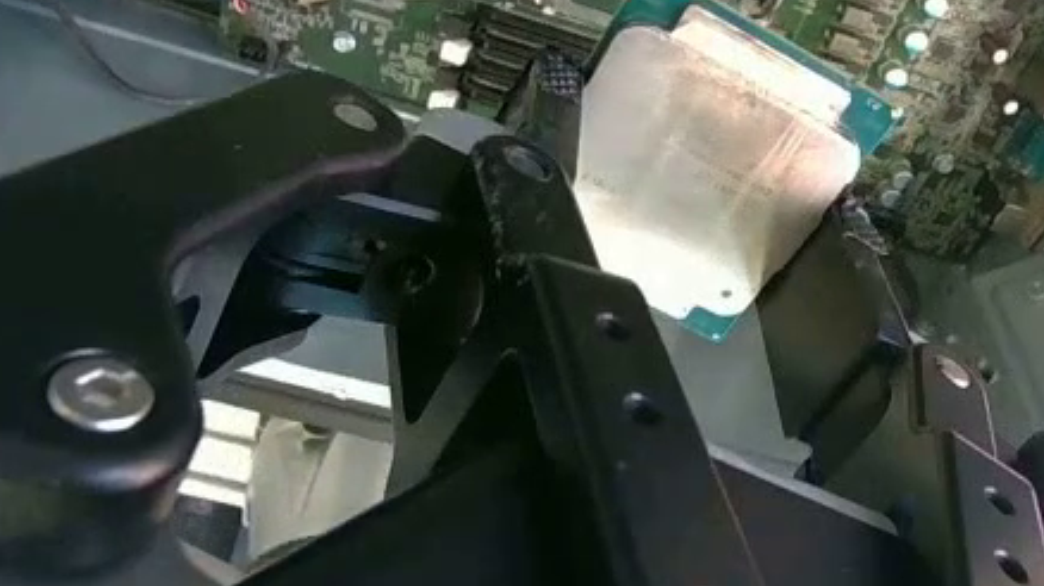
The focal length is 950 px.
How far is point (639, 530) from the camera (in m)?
0.066
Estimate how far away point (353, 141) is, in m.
0.099
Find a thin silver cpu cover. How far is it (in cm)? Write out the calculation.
Position in the image: (718, 153)
Edge pixels: (585, 106), (810, 231)
Apparent size = sqrt((810 - 585)^2 + (231 - 106)^2) = 257 px
True size ≈ 4.1 cm
Distance from the camera = focal length * true size / apparent size = 950 * 4.1 / 257 = 15.2 cm
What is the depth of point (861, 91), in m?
0.140
